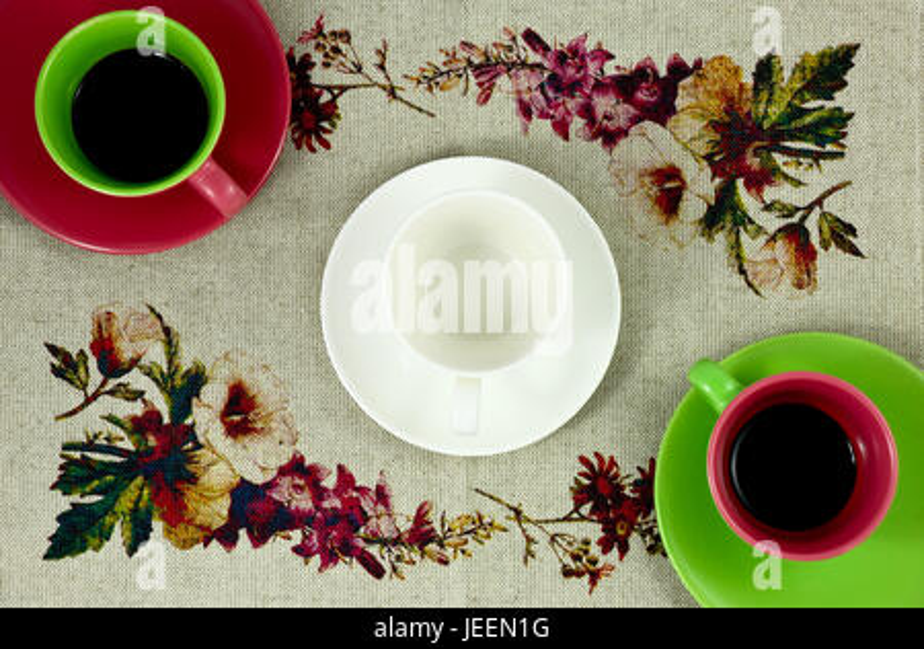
Input: Before I do anything, I need to know how wide the white coffee cup at pixel (479,290) is. (Unit: cm) A rough figure will do.
Output: 8
Input: Give me the range from the camera to the pink coffee cup at pixel (834,407). (Unit: cm) A rough figure will do.
Output: 59
Input: More than 3 centimeters wide: is that true of the pink coffee cup at pixel (834,407)?
Output: yes
Input: Hey, how wide's the white saucer at pixel (434,389), in cm? A rough figure will do.
Output: 13
Input: I need the width of the green coffee cup at pixel (87,58). (Unit: cm) A rough figure will do.
Output: 8
